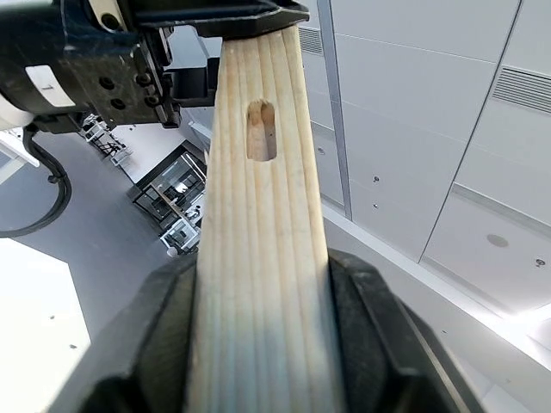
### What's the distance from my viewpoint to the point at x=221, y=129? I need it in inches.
Around 4.3 inches.

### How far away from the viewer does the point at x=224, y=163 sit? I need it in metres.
I'd estimate 0.103 metres.

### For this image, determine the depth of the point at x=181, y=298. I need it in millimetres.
Somewhere near 73 millimetres.

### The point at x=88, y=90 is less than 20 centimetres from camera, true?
Yes.

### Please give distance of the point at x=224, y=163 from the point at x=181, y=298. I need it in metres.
The distance is about 0.055 metres.

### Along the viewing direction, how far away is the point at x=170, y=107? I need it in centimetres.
Roughly 14.3 centimetres from the viewpoint.

